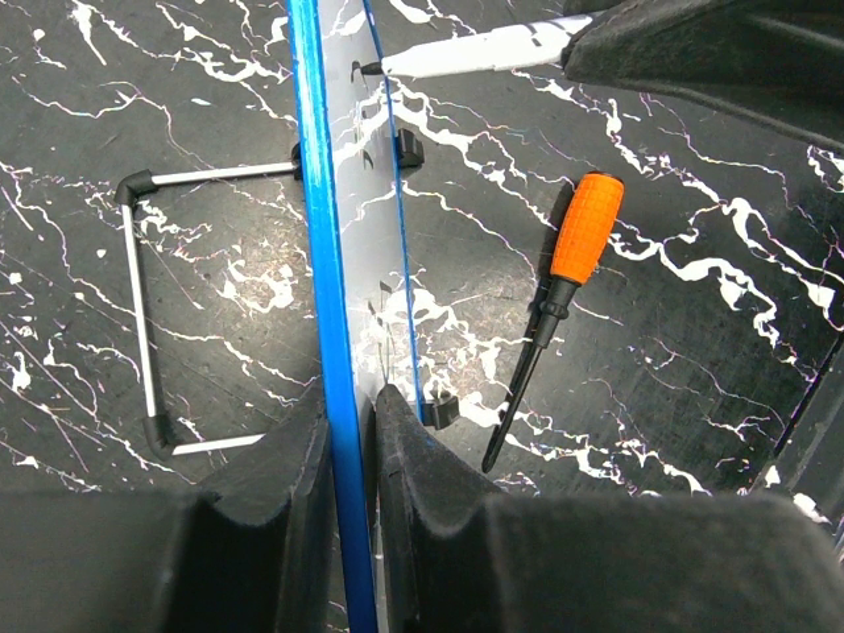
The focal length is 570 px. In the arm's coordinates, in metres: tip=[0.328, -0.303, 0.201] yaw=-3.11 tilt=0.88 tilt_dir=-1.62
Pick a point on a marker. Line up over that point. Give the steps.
Marker: at (524, 45)
Going straight down, the gripper lands at: (328, 353)
Offset right in the picture ≈ 0.040 m
Offset up in the picture ≈ 0.086 m
Picture right, in the arm's axes = (cos(yaw), sin(yaw)) = (cos(-3.11), sin(-3.11)) = (-1.000, -0.032)
Picture up, in the arm's axes = (-sin(yaw), cos(yaw)) = (0.032, -1.000)
Move = offset right × picture right + offset up × picture up = 0.040 × (-1.000, -0.032) + 0.086 × (0.032, -1.000) = (-0.037, -0.087) m
New position = tip + move = (0.328, -0.303) + (-0.037, -0.087) = (0.291, -0.390) m
Length of the move = √((-0.037)² + (-0.087)²) = 0.095 m
Lined up to begin with (within 0.02 m)? 0.095 ≥ 0.02, so no
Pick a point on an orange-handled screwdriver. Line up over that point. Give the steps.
Orange-handled screwdriver: at (598, 198)
Going straight down, the gripper lands at: (328, 353)
Offset right in the picture ≈ 0.149 m
Offset up in the picture ≈ 0.087 m
Picture right, in the arm's axes = (cos(yaw), sin(yaw)) = (cos(-3.11), sin(-3.11)) = (-1.000, -0.032)
Picture up, in the arm's axes = (-sin(yaw), cos(yaw)) = (0.032, -1.000)
Move = offset right × picture right + offset up × picture up = 0.149 × (-1.000, -0.032) + 0.087 × (0.032, -1.000) = (-0.146, -0.092) m
New position = tip + move = (0.328, -0.303) + (-0.146, -0.092) = (0.182, -0.395) m
Length of the move = √((-0.146)² + (-0.092)²) = 0.173 m
Lined up to begin with (within 0.02 m)? 0.173 ≥ 0.02, so no
